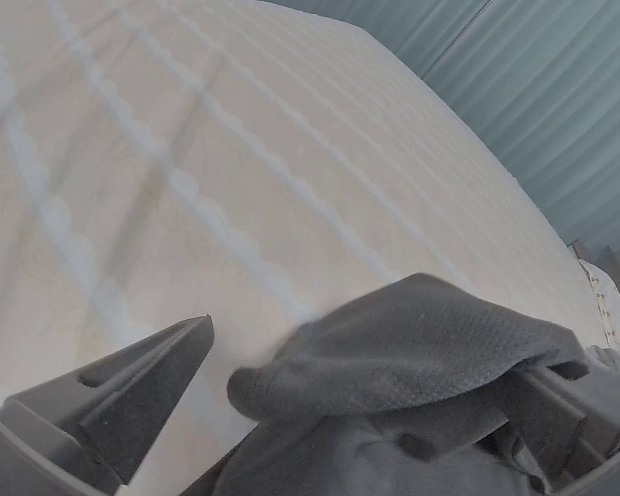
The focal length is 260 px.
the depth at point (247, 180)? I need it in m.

0.186 m

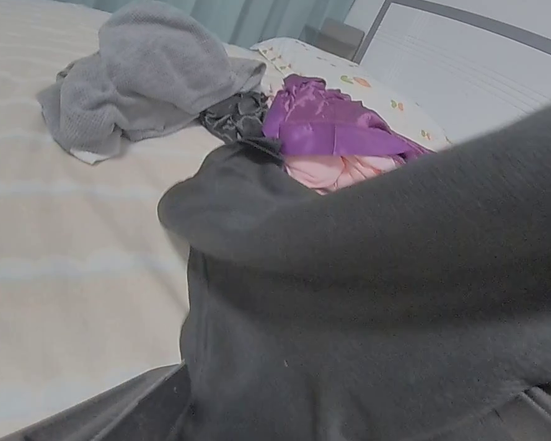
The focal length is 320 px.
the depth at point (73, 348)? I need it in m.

0.144 m

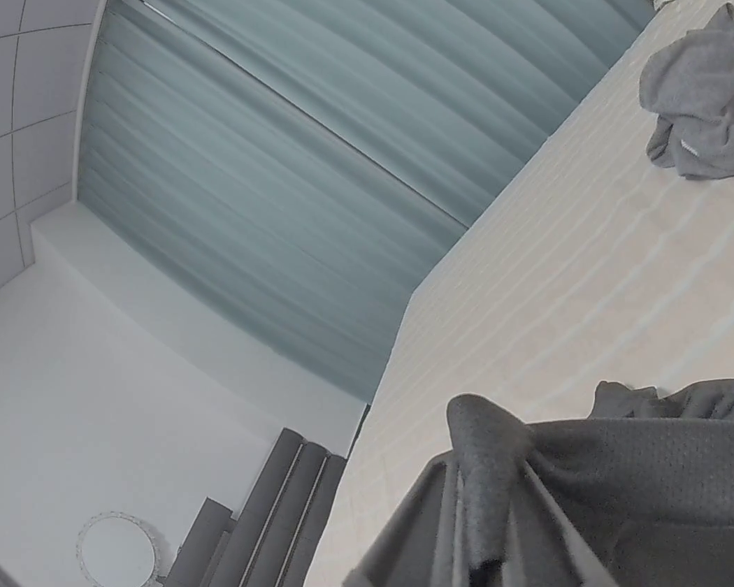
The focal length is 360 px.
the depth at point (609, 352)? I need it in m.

0.329 m

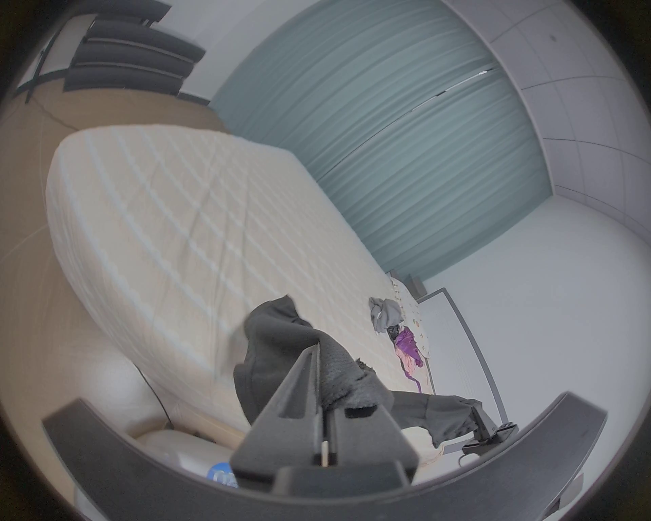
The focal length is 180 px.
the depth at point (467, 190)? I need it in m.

1.426 m

